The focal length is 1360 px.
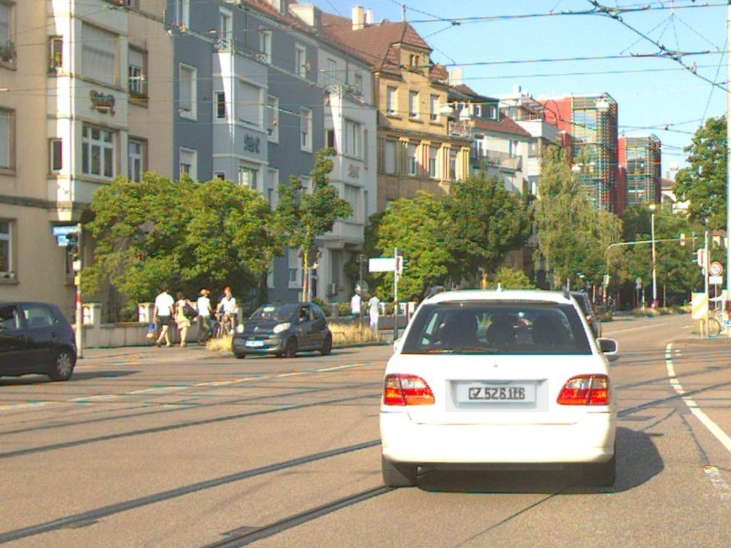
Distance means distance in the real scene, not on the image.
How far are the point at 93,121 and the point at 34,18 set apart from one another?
3813 millimetres

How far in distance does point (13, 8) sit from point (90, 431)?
33200 millimetres

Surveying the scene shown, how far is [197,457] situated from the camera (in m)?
12.9

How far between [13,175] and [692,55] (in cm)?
2931

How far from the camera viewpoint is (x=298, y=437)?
14.4 meters

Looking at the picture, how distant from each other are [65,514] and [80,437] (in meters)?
5.59

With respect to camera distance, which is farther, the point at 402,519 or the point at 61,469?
the point at 61,469

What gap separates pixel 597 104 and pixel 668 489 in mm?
37930

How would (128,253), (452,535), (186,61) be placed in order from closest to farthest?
(452,535), (128,253), (186,61)

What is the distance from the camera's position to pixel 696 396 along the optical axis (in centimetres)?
1931

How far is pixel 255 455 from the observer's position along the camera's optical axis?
42.5ft

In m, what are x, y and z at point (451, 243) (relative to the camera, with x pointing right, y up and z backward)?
(4.17, 1.45, -66.36)

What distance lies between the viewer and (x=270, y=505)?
9821 mm

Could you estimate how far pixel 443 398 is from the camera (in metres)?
9.14

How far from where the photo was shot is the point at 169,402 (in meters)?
20.3

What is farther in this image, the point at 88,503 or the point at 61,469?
the point at 61,469

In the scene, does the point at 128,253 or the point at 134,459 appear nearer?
the point at 134,459

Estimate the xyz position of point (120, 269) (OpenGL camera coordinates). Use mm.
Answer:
(-8998, 157, -52415)

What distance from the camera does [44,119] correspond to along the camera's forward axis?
47.9 metres

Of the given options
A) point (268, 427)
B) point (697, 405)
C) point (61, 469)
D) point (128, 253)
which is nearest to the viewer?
point (61, 469)

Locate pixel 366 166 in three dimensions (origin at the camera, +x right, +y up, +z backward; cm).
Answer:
(10, 587, -7848)

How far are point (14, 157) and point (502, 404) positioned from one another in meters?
39.4

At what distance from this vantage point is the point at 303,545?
8204mm
